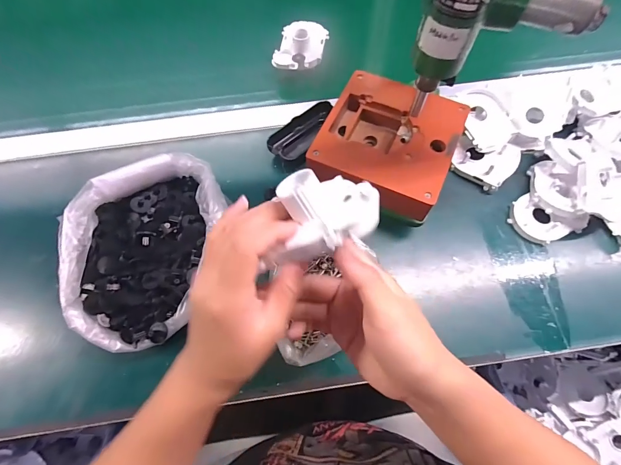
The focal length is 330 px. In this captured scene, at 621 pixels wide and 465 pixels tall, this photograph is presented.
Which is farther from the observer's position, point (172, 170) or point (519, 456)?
point (172, 170)

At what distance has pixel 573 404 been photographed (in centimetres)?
58.7

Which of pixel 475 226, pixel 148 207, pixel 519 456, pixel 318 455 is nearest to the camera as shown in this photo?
pixel 519 456

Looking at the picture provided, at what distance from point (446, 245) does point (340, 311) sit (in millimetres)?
217

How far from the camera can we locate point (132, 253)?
1.138 feet

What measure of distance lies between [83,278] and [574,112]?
2.044 ft

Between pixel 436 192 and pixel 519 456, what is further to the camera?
pixel 436 192

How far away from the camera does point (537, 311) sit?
14.22 inches

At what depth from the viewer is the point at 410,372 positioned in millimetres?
197

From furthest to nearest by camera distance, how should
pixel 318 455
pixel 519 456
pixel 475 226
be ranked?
pixel 475 226
pixel 318 455
pixel 519 456

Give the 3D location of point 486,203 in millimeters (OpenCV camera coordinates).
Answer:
(223, -37, 414)

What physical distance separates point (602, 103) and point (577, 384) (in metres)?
0.487

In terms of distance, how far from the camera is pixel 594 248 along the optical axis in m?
0.387

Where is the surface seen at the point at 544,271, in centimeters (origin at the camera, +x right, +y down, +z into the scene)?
(27.3, 4.5, 38.0)

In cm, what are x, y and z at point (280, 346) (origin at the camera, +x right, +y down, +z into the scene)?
(-2.7, 10.3, 29.4)

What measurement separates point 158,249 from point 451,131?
352 millimetres

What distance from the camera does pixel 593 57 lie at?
1.745 feet

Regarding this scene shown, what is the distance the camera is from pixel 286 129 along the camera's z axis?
1.449 ft

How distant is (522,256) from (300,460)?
0.334 meters

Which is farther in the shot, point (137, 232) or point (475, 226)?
point (475, 226)

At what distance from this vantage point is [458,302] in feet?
1.224

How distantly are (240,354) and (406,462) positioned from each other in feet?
0.687

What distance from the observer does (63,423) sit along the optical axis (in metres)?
0.381
